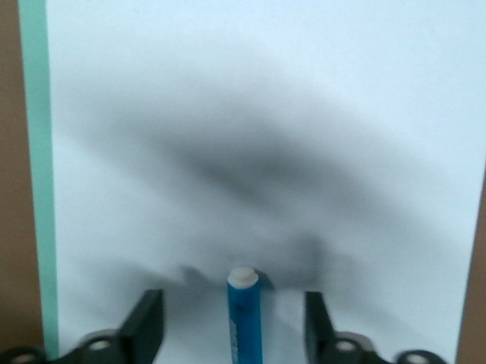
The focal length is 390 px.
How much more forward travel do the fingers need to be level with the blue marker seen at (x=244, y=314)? In the gripper's forward direction, the gap from the tips to the blue marker seen at (x=244, y=314) measures 0.9 inches.
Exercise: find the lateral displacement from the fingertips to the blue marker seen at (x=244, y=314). Taken left-right from the claw, the blue marker seen at (x=244, y=314) is located 0.1 inches right.
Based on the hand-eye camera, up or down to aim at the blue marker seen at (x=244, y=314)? In image space, the end effector points at the blue marker seen at (x=244, y=314) after moving down.
